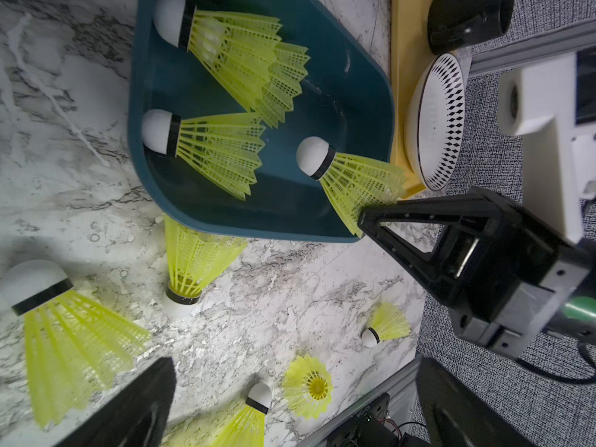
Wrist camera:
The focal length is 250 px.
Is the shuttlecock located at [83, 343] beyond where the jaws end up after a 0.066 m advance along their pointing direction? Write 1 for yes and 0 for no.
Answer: 0
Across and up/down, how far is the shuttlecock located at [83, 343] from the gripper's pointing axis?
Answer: Left by 0.115 m, down by 0.028 m.
